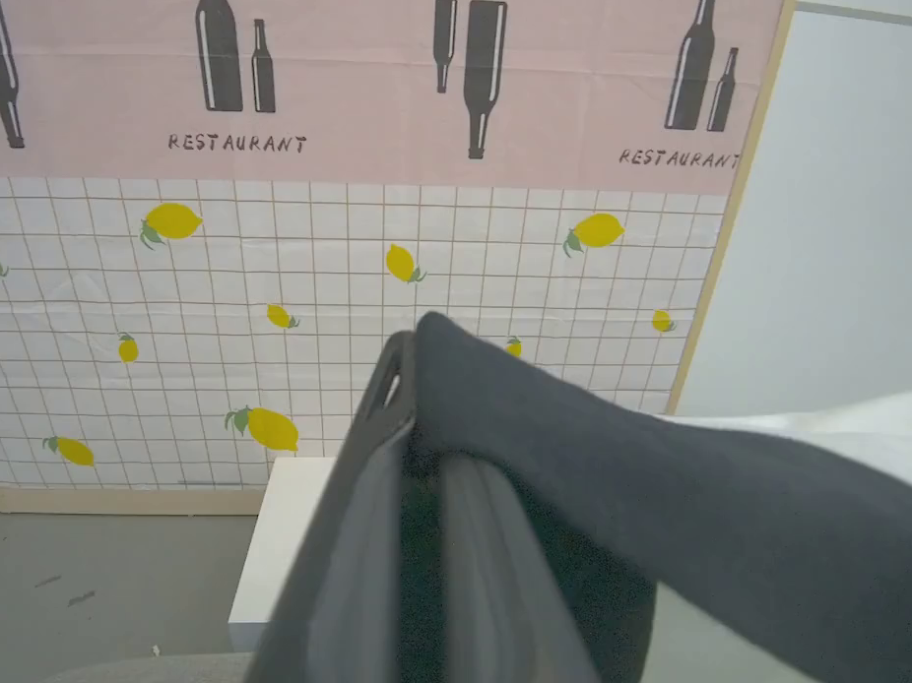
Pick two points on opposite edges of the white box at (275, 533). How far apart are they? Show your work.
Physical size ≈ 28.7 cm
Edges: (230, 640), (307, 458)
Size in pixels = sqrt((307 - 230)^2 + (640 - 458)^2) = 198 px
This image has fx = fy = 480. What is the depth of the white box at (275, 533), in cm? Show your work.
Distance = focal length * physical size / size in pixels = 480 * 28.7 / 198 = 69.6 cm
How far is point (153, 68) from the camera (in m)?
0.57
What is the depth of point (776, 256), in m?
0.90
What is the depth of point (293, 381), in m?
0.77
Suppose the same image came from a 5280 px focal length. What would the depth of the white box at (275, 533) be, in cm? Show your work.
Distance = focal length * physical size / size in pixels = 5280 * 28.7 / 198 = 765.3 cm
